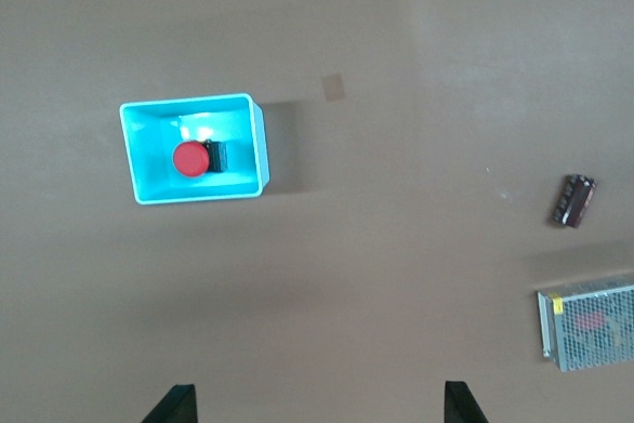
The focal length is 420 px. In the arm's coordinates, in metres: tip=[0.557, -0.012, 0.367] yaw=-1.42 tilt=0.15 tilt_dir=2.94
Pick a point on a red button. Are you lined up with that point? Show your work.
Red button: at (190, 158)
Spot straight below the gripper: (356, 216)
Gap right in the image ≈ -0.172 m
Gap up in the image ≈ 0.080 m
Image right, in the arm's axes = (cos(yaw), sin(yaw)) = (cos(-1.42), sin(-1.42)) = (0.150, -0.989)
Image up, in the arm's axes = (-sin(yaw), cos(yaw)) = (0.989, 0.150)
Move = gap right × image right + gap up × image up = -0.172 × (0.150, -0.989) + 0.080 × (0.989, 0.150) = (0.053, 0.182) m
Goal = tip + move = (0.557, -0.012) + (0.053, 0.182) = (0.610, 0.170) m
Distance to move = √(0.053² + 0.182²) = 0.190 m
Lined up (within 0.02 m)? 0.190 ≥ 0.02, so no
